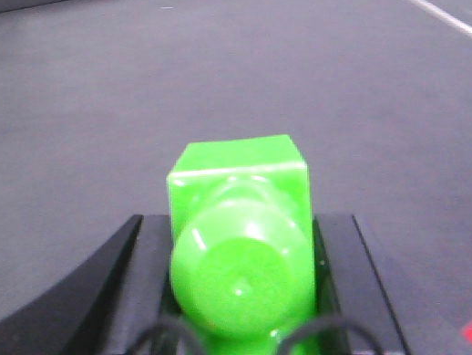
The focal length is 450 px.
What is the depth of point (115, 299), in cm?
8.9
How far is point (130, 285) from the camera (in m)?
0.091
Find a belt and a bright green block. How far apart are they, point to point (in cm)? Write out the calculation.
Belt: at (231, 53), depth ≈ 81.9 cm
Bright green block: at (241, 181), depth ≈ 10.1 cm
Difference across the image ≈ 12.9 cm
Depth difference = 81.9 − 10.1 = 71.8 cm
Total distance = √(difference across the image² + depth difference²) = √(12.9² + 71.8²) = 72.9 cm
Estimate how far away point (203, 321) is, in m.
0.088
